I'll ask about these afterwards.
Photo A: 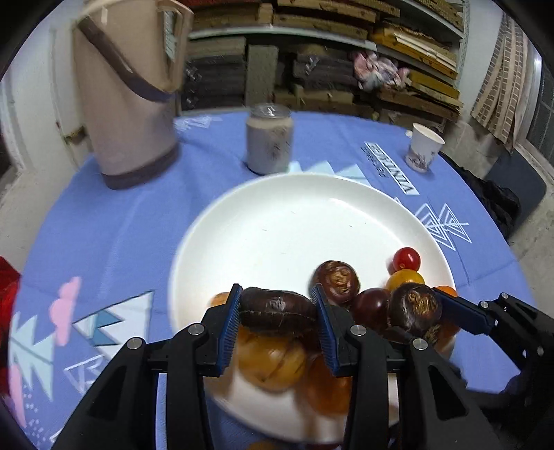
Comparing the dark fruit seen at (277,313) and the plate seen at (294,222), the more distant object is the plate.
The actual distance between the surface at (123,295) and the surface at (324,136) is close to forty-three centimetres.
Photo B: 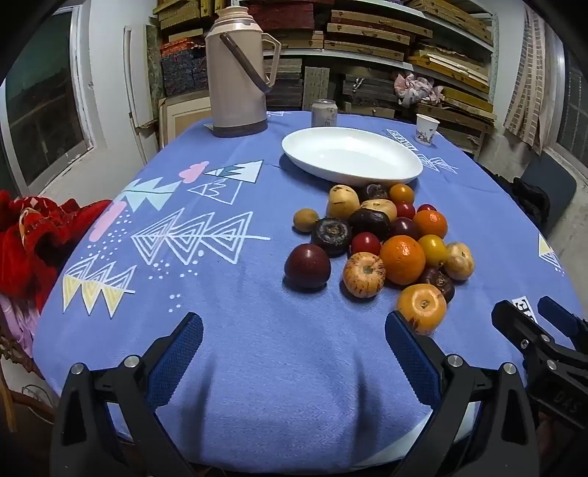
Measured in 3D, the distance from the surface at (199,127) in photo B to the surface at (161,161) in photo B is twenty-six centimetres.
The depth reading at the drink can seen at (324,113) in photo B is forty-seven centimetres.
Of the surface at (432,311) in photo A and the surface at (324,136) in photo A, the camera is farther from the surface at (324,136) in photo A.
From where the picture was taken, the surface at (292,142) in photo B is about forty centimetres away.
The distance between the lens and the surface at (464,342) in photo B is fifteen centimetres.
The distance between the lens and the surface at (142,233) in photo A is twenty-two centimetres.
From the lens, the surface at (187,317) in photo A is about thirteen centimetres away.
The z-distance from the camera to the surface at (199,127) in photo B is sixty centimetres.
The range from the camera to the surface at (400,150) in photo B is forty centimetres.
